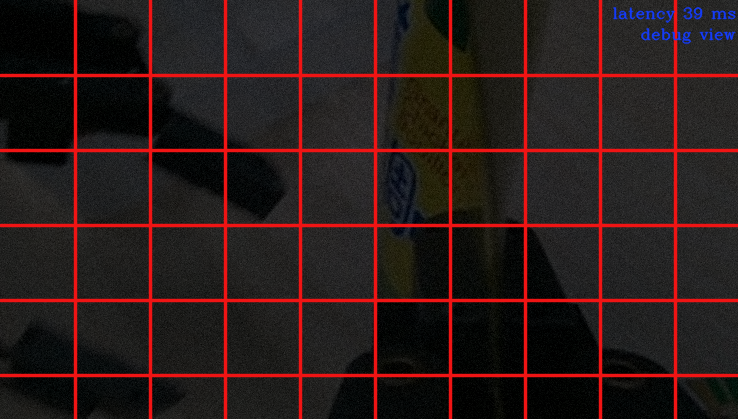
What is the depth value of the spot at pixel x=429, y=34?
99 millimeters.
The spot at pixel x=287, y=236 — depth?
311 millimeters.
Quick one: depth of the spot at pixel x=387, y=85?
364 millimeters.
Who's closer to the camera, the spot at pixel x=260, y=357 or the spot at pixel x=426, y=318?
The spot at pixel x=426, y=318.
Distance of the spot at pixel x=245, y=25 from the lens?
415 millimeters.
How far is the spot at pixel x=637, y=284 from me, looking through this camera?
270 millimeters.
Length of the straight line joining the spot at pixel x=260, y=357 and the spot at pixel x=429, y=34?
203 millimeters.
